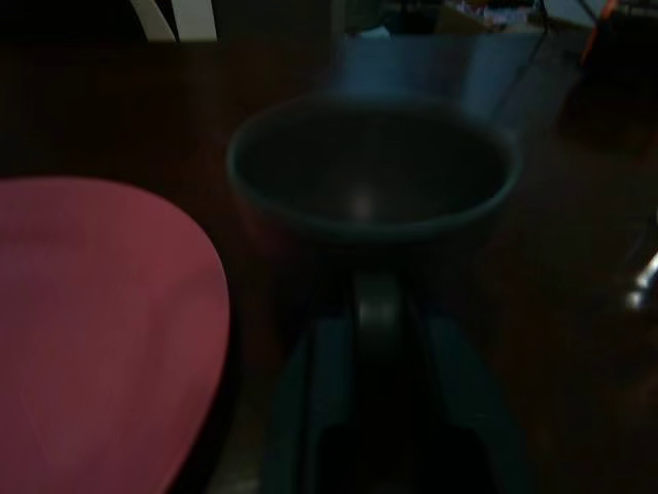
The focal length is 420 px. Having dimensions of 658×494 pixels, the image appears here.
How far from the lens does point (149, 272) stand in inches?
6.74

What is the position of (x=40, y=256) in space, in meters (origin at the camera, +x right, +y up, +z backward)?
(-0.129, -0.007, -0.186)

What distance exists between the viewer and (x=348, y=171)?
181 millimetres

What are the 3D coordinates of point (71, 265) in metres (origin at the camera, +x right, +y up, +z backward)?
(-0.114, -0.010, -0.183)

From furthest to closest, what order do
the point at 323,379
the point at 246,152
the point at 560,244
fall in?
1. the point at 560,244
2. the point at 246,152
3. the point at 323,379

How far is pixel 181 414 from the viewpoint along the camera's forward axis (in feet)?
0.39

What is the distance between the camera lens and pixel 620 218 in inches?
8.86

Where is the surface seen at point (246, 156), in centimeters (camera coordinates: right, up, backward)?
(-2.8, 2.9, -14.1)

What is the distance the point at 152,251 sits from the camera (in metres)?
0.18

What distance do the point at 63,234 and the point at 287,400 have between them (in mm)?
171

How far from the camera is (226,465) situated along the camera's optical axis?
0.13 m

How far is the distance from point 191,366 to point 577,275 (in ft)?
0.56

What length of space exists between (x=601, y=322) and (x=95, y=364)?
195 millimetres

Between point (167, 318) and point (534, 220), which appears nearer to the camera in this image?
point (167, 318)

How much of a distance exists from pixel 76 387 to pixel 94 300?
40mm

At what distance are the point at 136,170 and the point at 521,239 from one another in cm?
22.5

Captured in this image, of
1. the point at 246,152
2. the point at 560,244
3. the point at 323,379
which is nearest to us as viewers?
the point at 323,379

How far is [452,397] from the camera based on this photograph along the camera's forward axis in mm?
70

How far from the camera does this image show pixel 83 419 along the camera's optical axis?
0.430 feet

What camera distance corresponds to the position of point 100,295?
0.17 meters

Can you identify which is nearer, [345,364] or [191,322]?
[345,364]

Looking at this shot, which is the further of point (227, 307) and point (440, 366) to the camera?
point (227, 307)

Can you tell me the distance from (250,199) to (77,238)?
0.12 m
